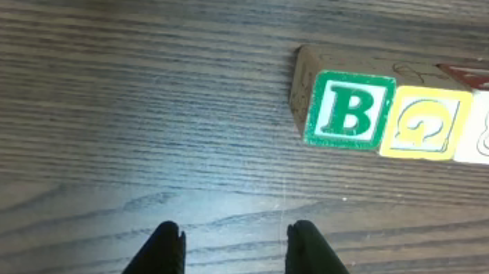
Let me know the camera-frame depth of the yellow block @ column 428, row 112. 6.5 inches or so.
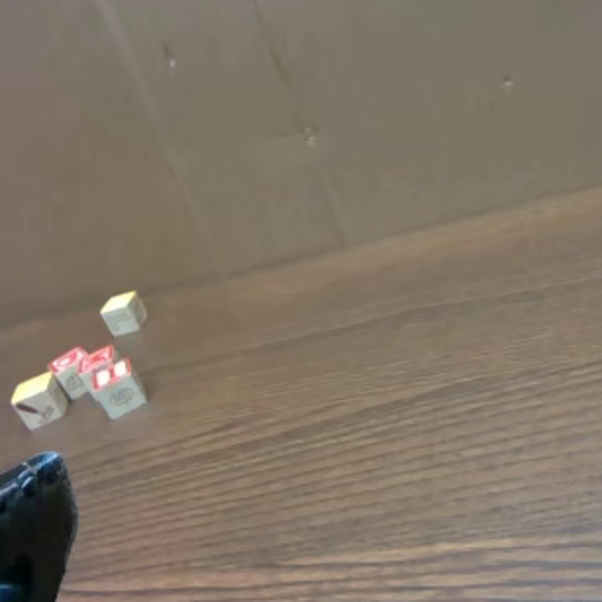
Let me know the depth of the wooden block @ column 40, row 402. 20.3 inches or so.
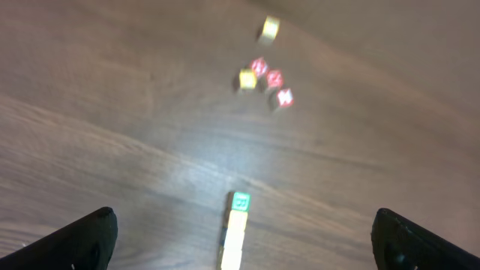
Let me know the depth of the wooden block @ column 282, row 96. 18.8 inches or so.
